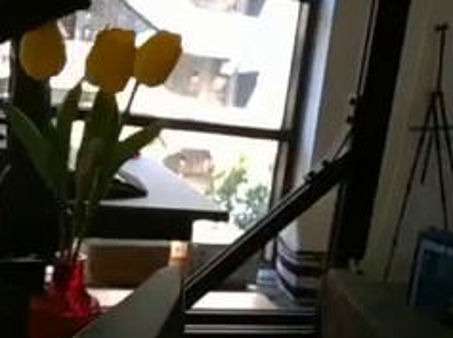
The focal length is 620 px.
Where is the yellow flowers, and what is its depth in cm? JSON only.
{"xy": [100, 58], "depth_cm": 46.9}
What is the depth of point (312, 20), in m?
3.53
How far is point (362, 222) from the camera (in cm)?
70.4
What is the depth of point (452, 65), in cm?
344.2
